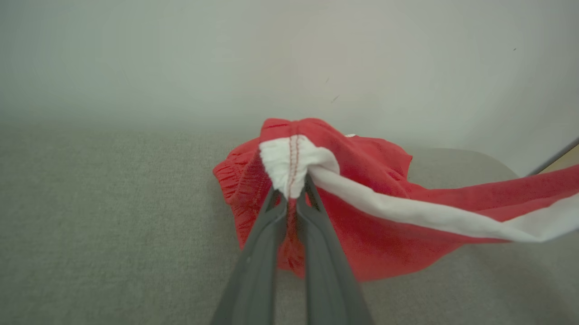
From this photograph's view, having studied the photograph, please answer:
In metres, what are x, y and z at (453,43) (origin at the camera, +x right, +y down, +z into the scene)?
(0.316, -0.216, 0.403)

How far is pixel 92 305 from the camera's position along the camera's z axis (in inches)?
4.50

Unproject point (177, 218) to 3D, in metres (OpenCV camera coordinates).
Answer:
(-0.082, 0.047, 0.165)

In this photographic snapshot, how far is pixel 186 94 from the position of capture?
352 mm

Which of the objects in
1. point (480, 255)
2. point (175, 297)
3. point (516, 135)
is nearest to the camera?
point (175, 297)

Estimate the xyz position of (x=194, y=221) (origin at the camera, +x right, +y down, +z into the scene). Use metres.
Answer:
(-0.070, 0.050, 0.166)

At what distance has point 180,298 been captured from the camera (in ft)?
0.421

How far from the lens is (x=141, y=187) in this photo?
177mm

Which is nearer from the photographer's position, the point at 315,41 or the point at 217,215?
the point at 217,215

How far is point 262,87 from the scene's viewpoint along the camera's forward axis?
376 millimetres

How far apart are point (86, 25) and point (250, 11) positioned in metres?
0.205

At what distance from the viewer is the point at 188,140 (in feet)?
0.788

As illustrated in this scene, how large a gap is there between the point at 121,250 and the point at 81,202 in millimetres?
52

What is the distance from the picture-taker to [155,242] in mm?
148

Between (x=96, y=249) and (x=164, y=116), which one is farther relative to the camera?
(x=164, y=116)

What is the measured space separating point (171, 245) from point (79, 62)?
1.004 ft

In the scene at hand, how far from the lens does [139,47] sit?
0.291m

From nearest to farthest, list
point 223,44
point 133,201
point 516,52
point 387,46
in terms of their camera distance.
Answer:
point 133,201, point 223,44, point 387,46, point 516,52

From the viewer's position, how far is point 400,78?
1.416ft

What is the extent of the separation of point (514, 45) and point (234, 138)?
61.7cm

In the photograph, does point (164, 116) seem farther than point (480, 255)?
Yes

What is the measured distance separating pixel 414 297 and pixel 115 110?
449 millimetres

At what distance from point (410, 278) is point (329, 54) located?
0.329 metres
